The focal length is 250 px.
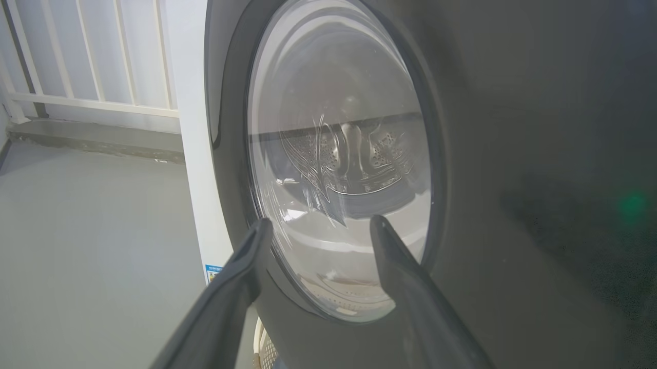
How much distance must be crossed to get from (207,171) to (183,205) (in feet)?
1.935

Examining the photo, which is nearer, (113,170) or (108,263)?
(108,263)

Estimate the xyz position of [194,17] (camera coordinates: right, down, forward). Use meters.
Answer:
(-0.185, -0.223, 0.342)

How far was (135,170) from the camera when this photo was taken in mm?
1063

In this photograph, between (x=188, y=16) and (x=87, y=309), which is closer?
(x=188, y=16)

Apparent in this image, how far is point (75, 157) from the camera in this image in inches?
42.92

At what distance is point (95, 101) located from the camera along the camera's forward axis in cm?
102.6

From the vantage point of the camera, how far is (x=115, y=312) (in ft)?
1.783

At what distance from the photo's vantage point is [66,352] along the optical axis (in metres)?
0.455

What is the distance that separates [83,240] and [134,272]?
234mm

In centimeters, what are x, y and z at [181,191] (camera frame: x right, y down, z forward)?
(-57.8, 5.9, 99.1)

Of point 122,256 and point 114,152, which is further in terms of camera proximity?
point 114,152

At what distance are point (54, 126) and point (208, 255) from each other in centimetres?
123.3

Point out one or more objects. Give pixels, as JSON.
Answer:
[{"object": "washing machine door", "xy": [339, 169]}]

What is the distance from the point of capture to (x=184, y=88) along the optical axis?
1.245ft

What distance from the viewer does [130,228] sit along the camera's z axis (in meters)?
0.789

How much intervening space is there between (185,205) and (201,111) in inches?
25.48

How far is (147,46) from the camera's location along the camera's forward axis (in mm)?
923
